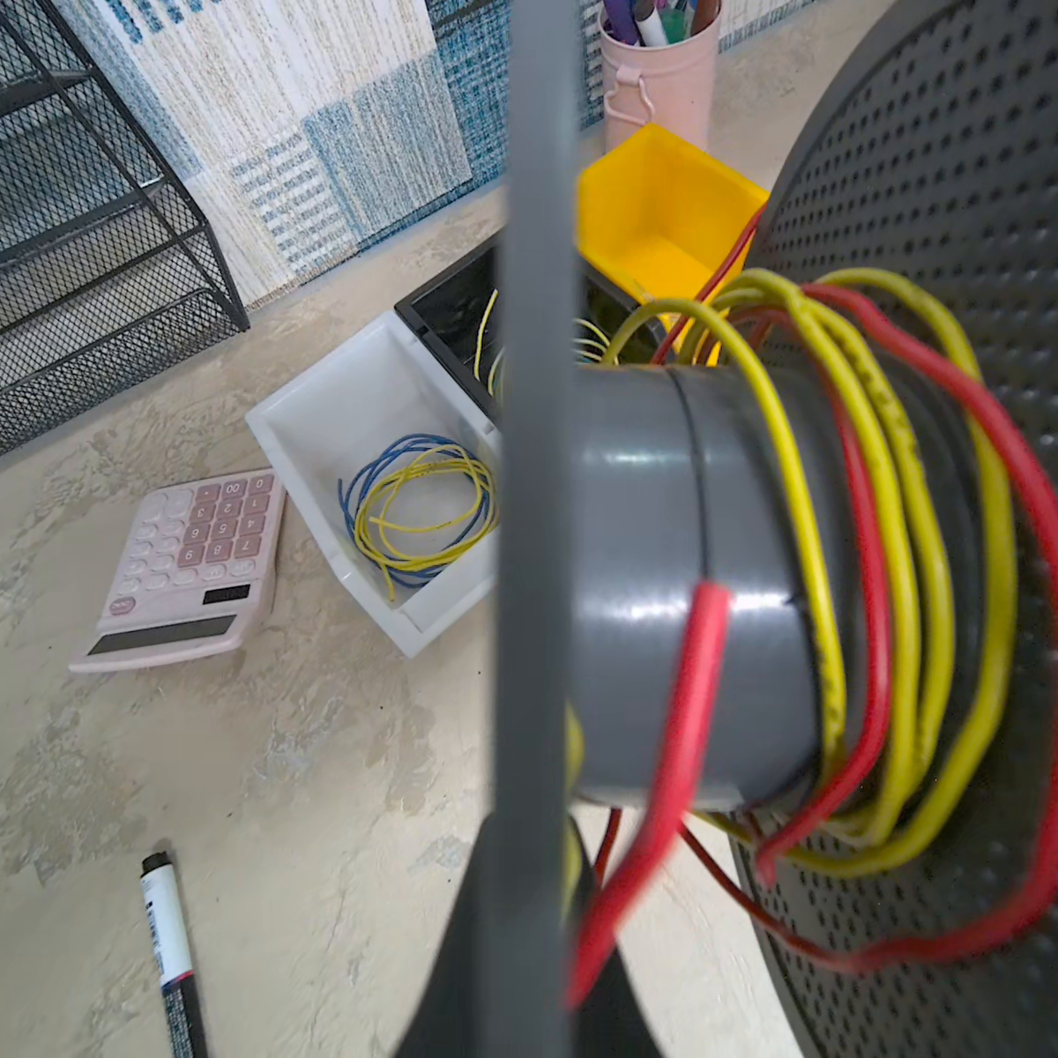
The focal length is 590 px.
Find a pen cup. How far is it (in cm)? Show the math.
Position in the image: (660, 82)
Endpoints: (604, 82), (713, 79)
Apparent size = √((713 - 604)² + (82 - 79)²) = 109 px
True size ≈ 8.4 cm
Distance from the camera = focal length × true size / apparent size = 590 × 8.4 / 109 = 45.5 cm
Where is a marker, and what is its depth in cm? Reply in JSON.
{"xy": [160, 894], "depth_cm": 34.2}
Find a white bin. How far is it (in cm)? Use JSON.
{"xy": [372, 394], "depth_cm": 43.1}
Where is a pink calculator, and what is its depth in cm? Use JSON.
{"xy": [190, 597], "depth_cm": 40.4}
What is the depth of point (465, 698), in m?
0.37
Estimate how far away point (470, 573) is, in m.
0.36
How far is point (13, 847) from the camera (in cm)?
38.1
